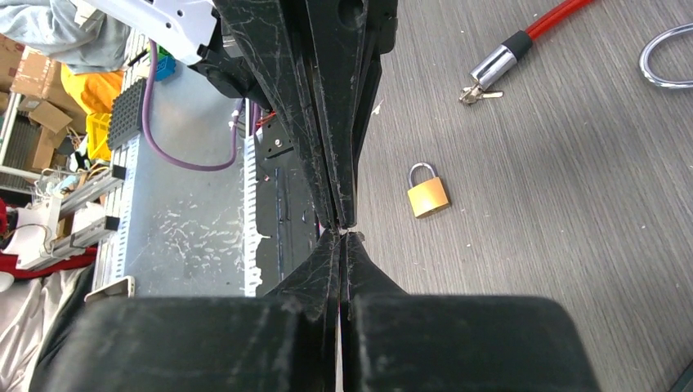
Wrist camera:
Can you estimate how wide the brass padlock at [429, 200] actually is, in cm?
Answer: 3.6 cm
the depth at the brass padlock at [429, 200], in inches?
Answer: 13.8 in
